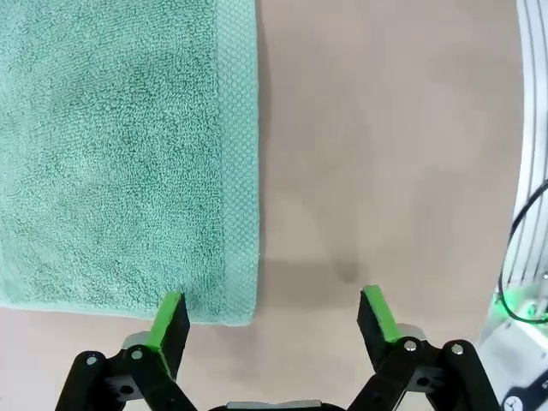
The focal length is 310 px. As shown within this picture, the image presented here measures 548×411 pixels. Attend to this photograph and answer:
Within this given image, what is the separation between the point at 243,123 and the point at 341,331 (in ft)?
0.41

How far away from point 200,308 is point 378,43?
158 mm

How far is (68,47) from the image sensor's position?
0.377ft

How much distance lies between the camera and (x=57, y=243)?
5.80 inches

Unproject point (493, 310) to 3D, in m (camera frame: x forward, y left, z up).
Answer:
(0.332, -0.302, -0.134)

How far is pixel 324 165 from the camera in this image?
137 mm

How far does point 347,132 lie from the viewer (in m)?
0.13

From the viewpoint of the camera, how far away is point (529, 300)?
31.9cm

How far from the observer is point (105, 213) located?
14.2 centimetres

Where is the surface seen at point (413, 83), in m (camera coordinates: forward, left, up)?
(0.125, -0.066, 0.059)

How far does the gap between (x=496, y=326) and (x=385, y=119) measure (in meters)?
0.39

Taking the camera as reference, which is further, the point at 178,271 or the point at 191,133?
the point at 178,271

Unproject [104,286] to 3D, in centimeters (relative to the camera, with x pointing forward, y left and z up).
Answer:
(15.6, 9.6, -4.2)

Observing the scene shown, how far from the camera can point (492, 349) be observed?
321mm

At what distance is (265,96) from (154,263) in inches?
3.88

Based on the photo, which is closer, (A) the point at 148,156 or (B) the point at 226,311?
(A) the point at 148,156

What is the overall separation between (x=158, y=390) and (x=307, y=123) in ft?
0.38

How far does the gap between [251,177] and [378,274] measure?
0.274 ft

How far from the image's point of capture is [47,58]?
0.378ft

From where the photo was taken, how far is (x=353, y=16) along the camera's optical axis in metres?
0.12
